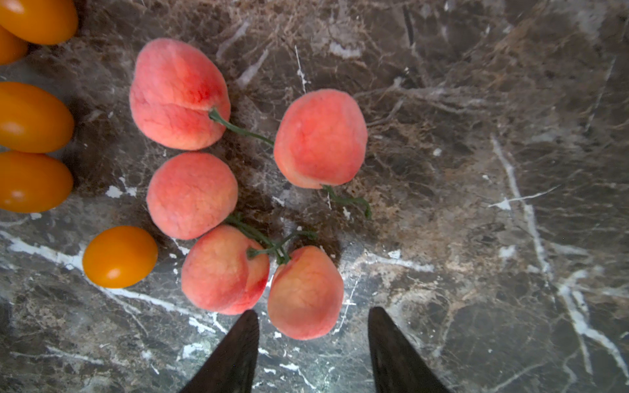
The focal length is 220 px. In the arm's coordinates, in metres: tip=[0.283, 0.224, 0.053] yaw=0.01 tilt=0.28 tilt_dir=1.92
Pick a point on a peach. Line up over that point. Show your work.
Peach: pixel (178, 86)
Going straight down, the gripper lands at: (316, 309)
Offset right in the picture ≈ -0.054 m
Offset up in the picture ≈ 0.090 m
Picture right, in the arm's axes = (cos(yaw), sin(yaw)) = (cos(0.01), sin(0.01)) = (1.000, 0.010)
Picture up, in the arm's axes = (-sin(yaw), cos(yaw)) = (-0.010, 1.000)
Move = offset right * picture right + offset up * picture up = -0.054 * (1.000, 0.010) + 0.090 * (-0.010, 1.000) = (-0.055, 0.089) m
New position = tip + move = (0.283, 0.224) + (-0.055, 0.089) = (0.228, 0.313) m
Distance to move = sqrt((-0.055)^2 + 0.089^2) = 0.105 m
Lined up to begin with (within 0.02 m)? 0.105 >= 0.02, so no
